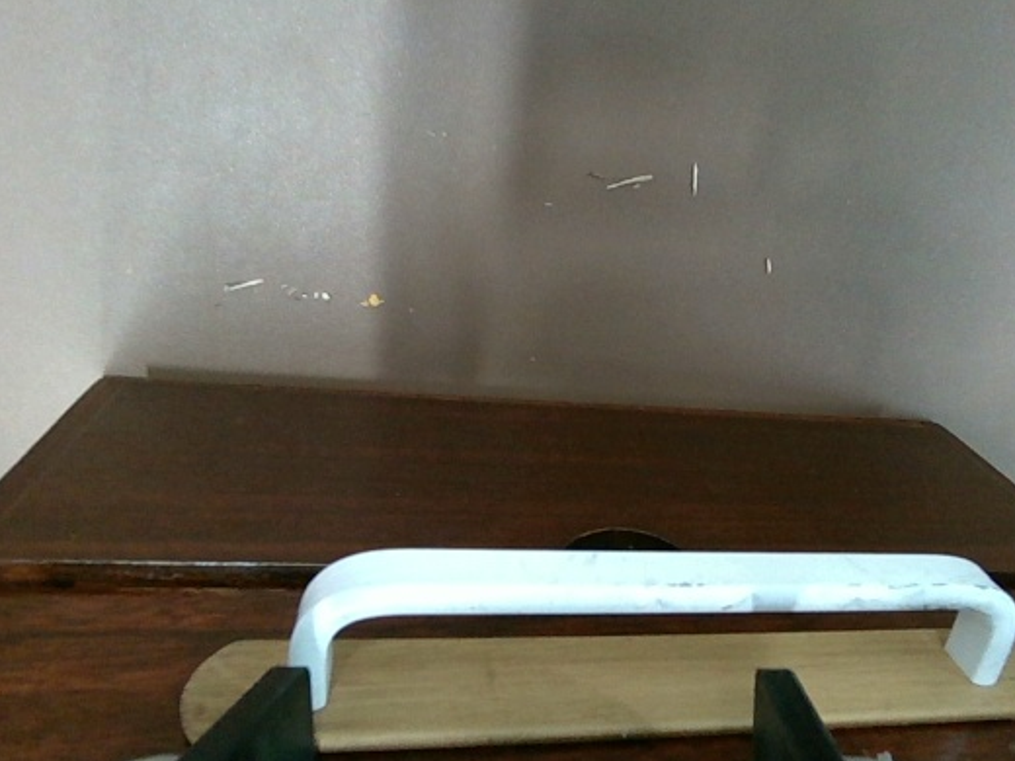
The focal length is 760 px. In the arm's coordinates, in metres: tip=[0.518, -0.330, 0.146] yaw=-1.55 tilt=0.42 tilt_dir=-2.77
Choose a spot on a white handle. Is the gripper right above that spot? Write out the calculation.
White handle: at (652, 588)
Where the gripper would land: (532, 688)
Error right in the image: about 0.026 m
Error up in the image: about 0.025 m
Image right, in the arm's axes = (cos(yaw), sin(yaw)) = (cos(-1.55), sin(-1.55)) = (0.021, -1.000)
Image up, in the arm's axes = (-sin(yaw), cos(yaw)) = (1.000, 0.021)
Move = error right * image right + error up * image up = 0.026 * (0.021, -1.000) + 0.025 * (1.000, 0.021) = (0.026, -0.025) m
New position = tip + move = (0.518, -0.330) + (0.026, -0.025) = (0.544, -0.355) m
Length of the move = sqrt(0.026^2 + (-0.025)^2) = 0.036 m
Lined up (within 0.02 m)? 0.036 >= 0.02, so no
